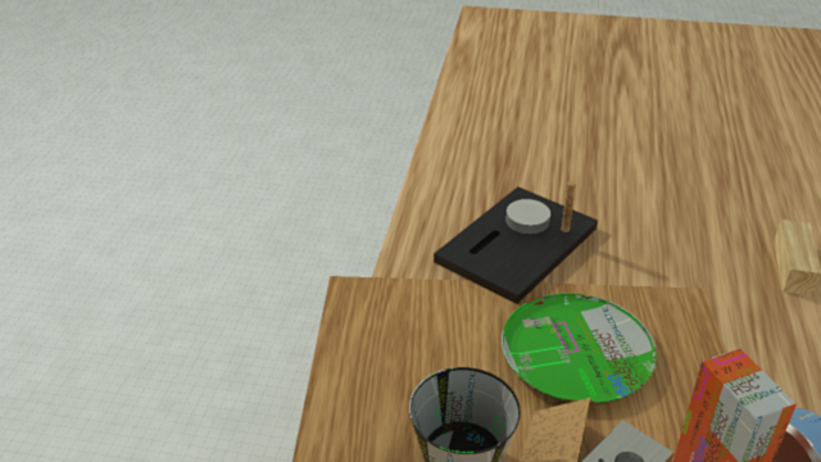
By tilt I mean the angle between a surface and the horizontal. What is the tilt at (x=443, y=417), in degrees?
79
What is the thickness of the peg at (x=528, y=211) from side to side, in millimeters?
50
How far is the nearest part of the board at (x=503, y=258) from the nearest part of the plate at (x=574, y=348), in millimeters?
12
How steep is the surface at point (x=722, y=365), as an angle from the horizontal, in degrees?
0
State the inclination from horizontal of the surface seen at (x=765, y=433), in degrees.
90
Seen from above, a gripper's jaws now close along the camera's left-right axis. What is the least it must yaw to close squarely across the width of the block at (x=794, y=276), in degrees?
13
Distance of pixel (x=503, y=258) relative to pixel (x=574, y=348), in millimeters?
140
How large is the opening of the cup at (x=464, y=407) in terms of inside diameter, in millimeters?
87
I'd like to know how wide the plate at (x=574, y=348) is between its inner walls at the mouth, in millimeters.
146
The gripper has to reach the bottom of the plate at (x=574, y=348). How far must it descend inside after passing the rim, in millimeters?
8
